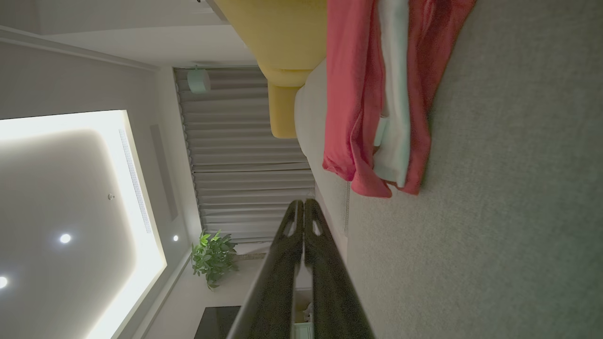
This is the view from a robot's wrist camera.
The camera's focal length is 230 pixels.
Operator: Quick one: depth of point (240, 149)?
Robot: 3.69 meters.
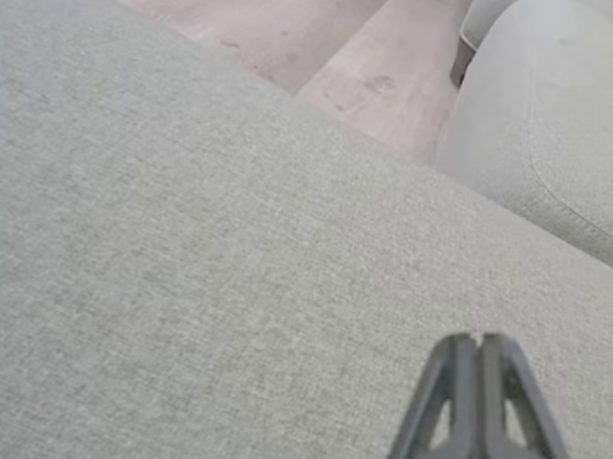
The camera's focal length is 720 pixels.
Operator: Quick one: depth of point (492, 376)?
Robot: 0.09 meters.
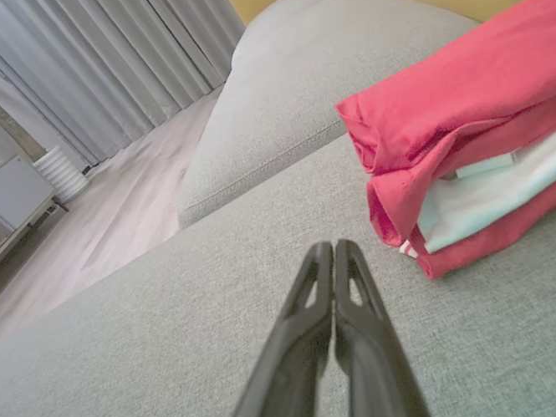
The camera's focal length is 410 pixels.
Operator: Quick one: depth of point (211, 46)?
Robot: 3.50 meters.
